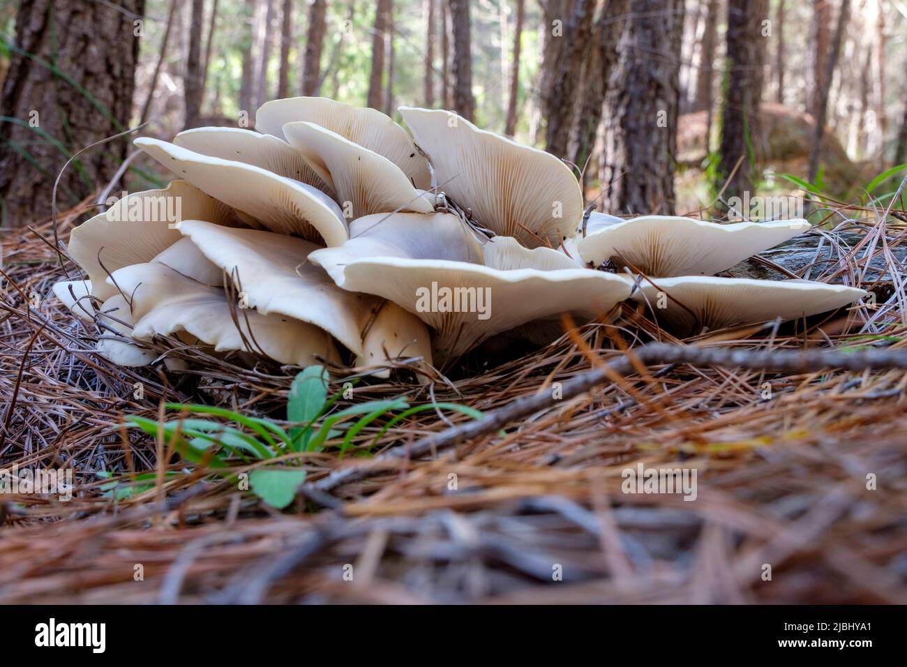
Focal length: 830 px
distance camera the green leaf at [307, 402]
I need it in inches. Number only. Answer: 11.3
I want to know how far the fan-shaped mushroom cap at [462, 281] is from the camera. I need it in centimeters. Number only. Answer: 29.5
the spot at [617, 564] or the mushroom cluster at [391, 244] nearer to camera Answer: spot at [617, 564]
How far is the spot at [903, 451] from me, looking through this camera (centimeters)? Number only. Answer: 21.5
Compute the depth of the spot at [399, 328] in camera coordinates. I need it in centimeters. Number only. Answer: 32.5
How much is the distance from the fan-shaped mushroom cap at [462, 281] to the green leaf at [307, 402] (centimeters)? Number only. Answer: 6.9
